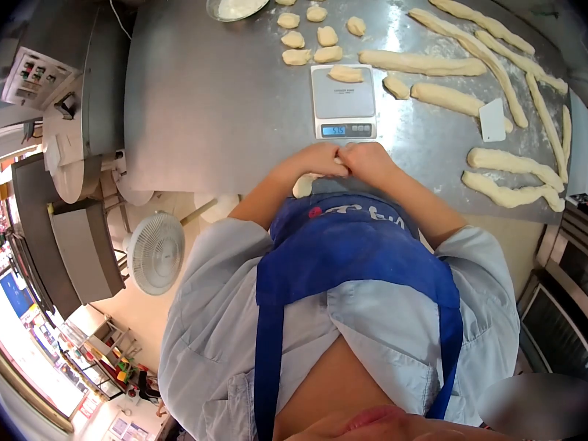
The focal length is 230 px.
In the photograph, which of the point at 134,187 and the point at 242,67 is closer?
the point at 242,67

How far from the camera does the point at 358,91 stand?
0.449 meters

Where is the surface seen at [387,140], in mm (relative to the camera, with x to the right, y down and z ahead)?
(234, -200, 509)

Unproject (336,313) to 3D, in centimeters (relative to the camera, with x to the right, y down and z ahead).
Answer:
(3.8, 8.4, 19.1)

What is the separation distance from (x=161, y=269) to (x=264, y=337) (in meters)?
0.769

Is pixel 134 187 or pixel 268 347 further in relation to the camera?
pixel 134 187

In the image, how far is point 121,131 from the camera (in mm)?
601

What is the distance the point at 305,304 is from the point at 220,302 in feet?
0.348

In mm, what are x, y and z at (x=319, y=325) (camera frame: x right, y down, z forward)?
(23, 96, 190)

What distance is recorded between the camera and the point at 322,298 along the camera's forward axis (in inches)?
8.24

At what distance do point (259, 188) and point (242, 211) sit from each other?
52mm

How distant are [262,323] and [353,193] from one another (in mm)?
349

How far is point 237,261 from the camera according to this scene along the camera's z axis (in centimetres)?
33.5

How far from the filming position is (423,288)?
17.8 centimetres

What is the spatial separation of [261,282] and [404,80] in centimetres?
56.0

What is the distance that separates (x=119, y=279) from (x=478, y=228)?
187.5 cm

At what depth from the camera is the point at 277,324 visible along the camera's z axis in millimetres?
191

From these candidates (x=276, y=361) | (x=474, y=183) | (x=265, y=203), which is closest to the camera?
(x=276, y=361)

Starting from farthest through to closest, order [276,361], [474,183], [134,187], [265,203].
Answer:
[134,187]
[474,183]
[265,203]
[276,361]

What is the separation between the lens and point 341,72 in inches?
16.41

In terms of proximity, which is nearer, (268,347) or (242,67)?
(268,347)

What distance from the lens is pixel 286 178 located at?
42.0 cm

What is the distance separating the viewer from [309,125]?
52.6cm
